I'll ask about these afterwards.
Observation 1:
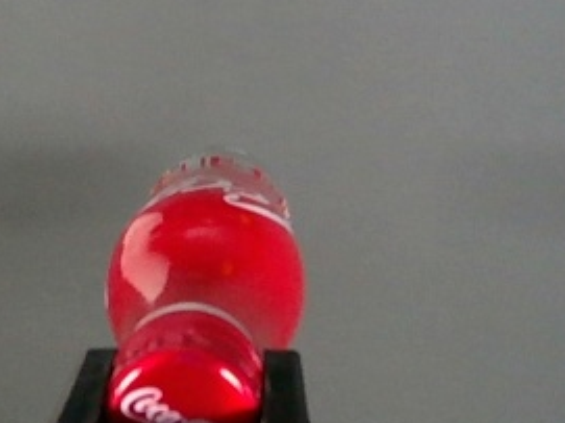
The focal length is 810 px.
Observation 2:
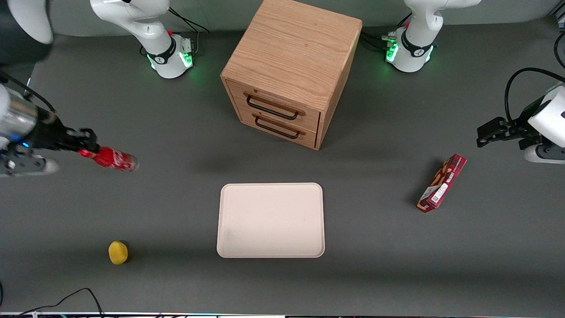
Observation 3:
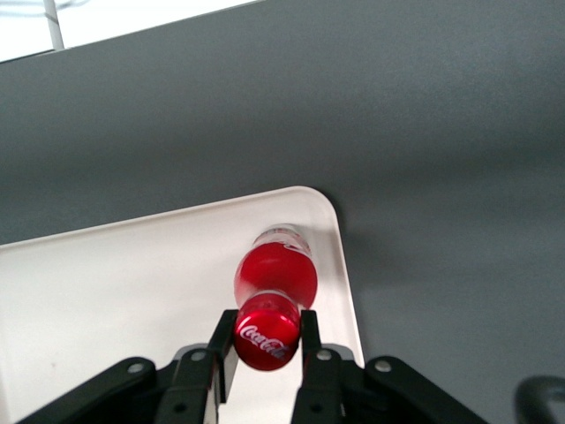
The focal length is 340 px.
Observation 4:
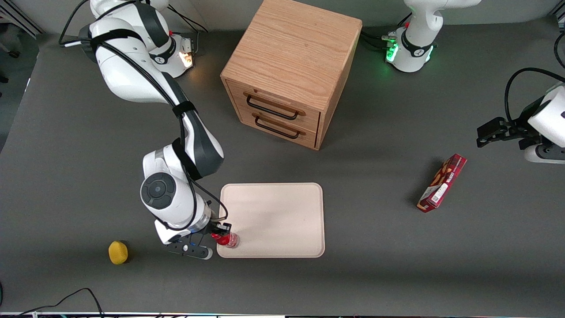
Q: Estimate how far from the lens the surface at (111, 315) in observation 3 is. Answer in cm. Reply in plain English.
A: Roughly 33.0 cm.
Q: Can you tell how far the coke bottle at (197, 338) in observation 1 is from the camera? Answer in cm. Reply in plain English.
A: It's roughly 14.0 cm from the lens.
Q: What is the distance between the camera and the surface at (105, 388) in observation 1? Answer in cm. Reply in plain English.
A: Roughly 14.1 cm from the viewpoint.
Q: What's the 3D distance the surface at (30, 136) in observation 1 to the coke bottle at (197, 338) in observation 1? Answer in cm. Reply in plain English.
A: Somewhere around 46.5 cm.
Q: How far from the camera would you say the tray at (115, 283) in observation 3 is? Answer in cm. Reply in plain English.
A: The tray at (115, 283) in observation 3 sits about 33.0 cm away.
